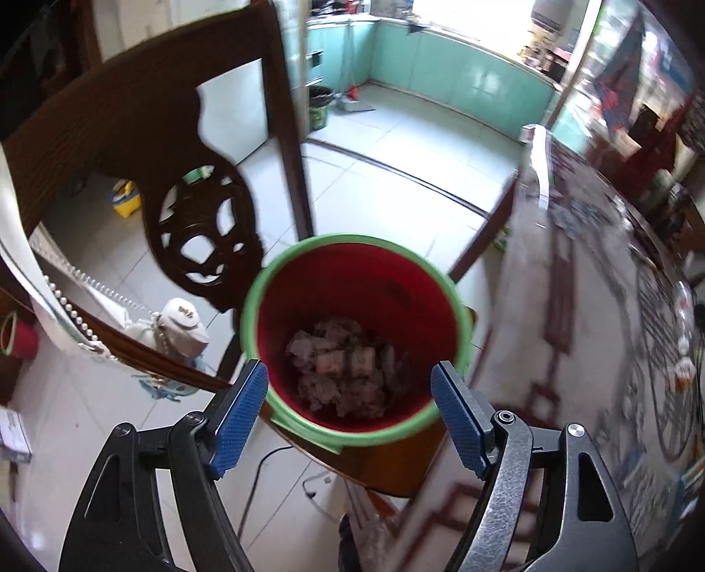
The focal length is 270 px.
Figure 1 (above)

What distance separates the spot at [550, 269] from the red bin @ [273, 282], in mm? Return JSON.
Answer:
{"answer_mm": 319}
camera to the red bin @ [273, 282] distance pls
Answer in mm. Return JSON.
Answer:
{"answer_mm": 305}
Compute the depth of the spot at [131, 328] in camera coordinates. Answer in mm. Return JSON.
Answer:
{"answer_mm": 278}
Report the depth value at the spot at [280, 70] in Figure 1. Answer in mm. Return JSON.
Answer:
{"answer_mm": 262}
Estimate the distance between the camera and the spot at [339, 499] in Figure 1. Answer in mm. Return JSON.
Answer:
{"answer_mm": 700}
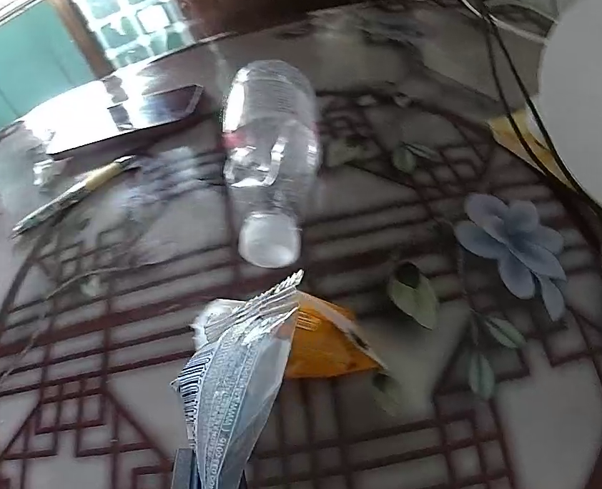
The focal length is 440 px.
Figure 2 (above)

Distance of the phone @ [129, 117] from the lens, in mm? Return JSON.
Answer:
{"answer_mm": 415}
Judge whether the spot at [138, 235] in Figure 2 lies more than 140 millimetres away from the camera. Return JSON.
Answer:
{"answer": true}
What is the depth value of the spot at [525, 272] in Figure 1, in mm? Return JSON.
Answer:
{"answer_mm": 250}
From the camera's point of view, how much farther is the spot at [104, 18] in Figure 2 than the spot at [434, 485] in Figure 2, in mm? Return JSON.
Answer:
{"answer_mm": 751}
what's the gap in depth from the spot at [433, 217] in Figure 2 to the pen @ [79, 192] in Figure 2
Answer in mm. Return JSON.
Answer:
{"answer_mm": 84}
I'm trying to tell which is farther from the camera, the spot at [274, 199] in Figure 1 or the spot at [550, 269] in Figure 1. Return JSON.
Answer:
{"answer": "spot at [274, 199] in Figure 1"}
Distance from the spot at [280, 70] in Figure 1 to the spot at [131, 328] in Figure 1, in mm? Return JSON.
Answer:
{"answer_mm": 398}
